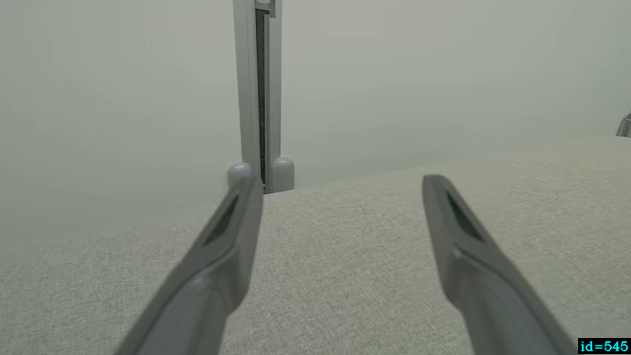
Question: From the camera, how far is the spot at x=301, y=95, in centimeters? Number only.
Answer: 65.6

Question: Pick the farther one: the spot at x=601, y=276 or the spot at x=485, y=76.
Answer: spot at x=485, y=76

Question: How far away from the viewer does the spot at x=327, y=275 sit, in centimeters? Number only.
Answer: 26.1

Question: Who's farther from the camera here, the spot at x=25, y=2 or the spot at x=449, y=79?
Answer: spot at x=449, y=79

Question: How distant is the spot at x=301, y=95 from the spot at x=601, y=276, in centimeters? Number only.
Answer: 49.7

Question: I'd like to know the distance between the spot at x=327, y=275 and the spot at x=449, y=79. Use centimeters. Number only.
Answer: 59.6

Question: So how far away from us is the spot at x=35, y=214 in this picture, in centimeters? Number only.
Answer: 59.9

